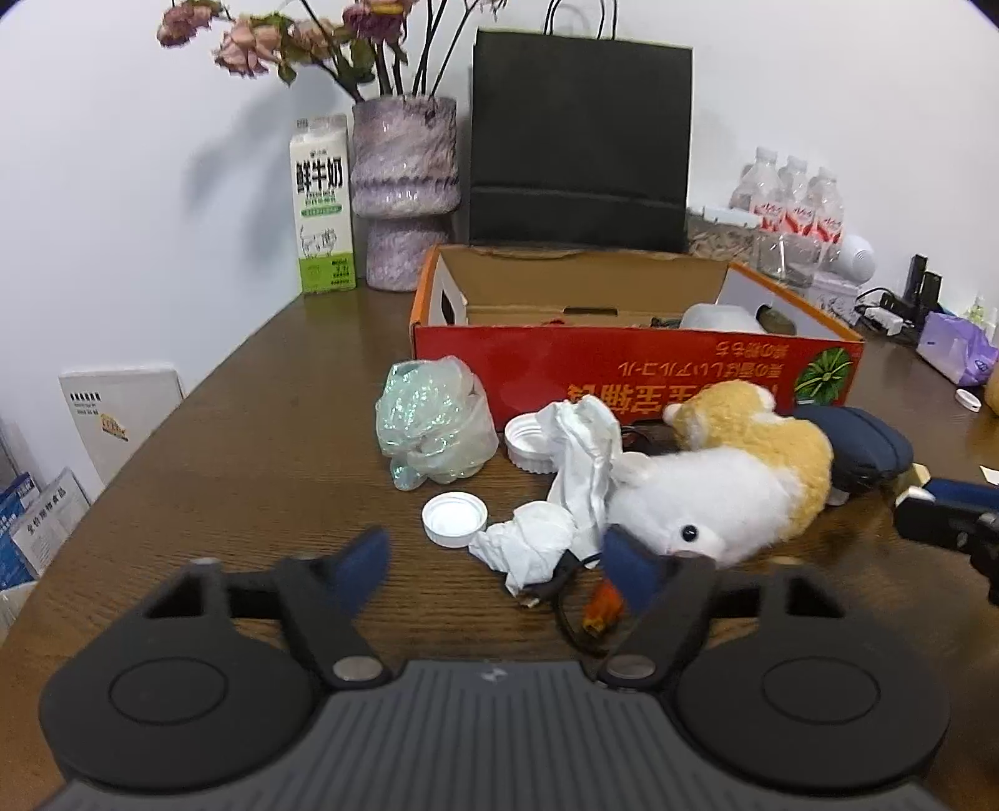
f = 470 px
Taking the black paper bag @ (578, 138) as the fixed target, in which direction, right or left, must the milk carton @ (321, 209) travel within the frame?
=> Right.
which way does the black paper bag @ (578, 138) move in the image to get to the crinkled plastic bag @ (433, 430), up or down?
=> Down.
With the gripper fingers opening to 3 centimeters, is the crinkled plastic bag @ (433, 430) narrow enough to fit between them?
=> No.
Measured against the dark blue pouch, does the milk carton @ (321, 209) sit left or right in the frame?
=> Left.
